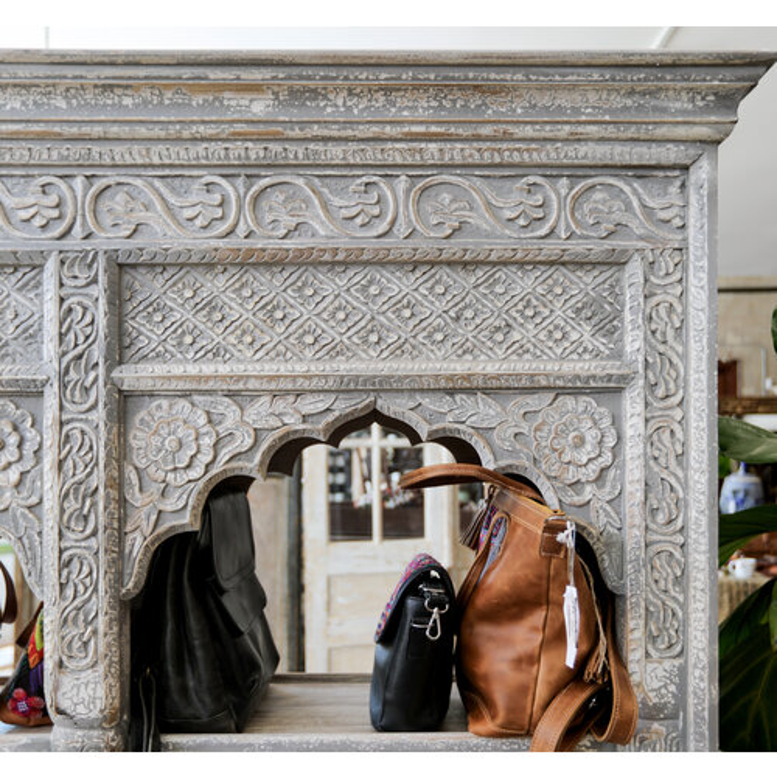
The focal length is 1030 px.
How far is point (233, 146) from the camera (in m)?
1.26
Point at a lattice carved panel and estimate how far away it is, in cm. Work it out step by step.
Pixel: (369, 314)
Opposite edges: (126, 314), (620, 310)
Apparent size = √((620 − 126)² + (314 − 310)²) = 494 px
True size ≈ 61.5 cm
Depth = focal length × true size ÷ apparent size = 1030 × 61.5 ÷ 494 = 128.2 cm
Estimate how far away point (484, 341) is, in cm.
127.5
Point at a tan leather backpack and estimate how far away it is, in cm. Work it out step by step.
Pixel: (533, 623)
Opposite edges: (480, 468), (574, 745)
Apparent size = √((574 − 480)² + (745 − 468)²) = 293 px
True size ≈ 36.4 cm
Depth = focal length × true size ÷ apparent size = 1030 × 36.4 ÷ 293 = 128.0 cm
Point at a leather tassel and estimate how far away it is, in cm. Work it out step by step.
Pixel: (602, 648)
Opposite edges: (583, 561), (599, 681)
Apparent size = √((599 − 583)² + (681 − 561)²) = 121 px
True size ≈ 14.8 cm
Depth = focal length × true size ÷ apparent size = 1030 × 14.8 ÷ 121 = 126.0 cm
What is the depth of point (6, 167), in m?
1.26
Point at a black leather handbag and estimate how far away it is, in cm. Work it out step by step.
Pixel: (202, 628)
Opposite edges: (181, 731), (233, 479)
Apparent size = √((233 − 181)² + (731 − 479)²) = 257 px
True size ≈ 34.9 cm
Depth = focal length × true size ÷ apparent size = 1030 × 34.9 ÷ 257 = 139.9 cm
